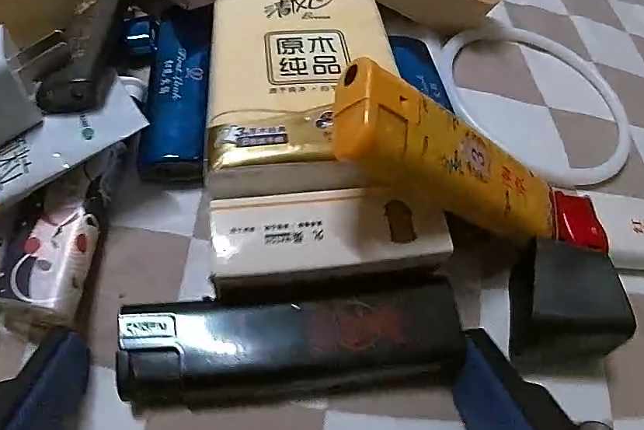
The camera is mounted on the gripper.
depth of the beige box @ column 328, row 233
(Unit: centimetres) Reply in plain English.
From the viewpoint of this photo, the beige box @ column 328, row 233 is 10.9 centimetres away.
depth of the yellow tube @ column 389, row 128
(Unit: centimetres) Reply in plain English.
From the viewpoint of this photo, the yellow tube @ column 389, row 128 is 10.0 centimetres away.
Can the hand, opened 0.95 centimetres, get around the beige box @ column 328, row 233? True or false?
False
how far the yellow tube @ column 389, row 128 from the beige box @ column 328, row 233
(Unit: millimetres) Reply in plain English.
Measured point to point, the yellow tube @ column 389, row 128 and the beige box @ column 328, row 233 are 28 millimetres apart.
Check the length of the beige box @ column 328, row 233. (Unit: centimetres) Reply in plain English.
In real life, the beige box @ column 328, row 233 is about 5.6 centimetres long.
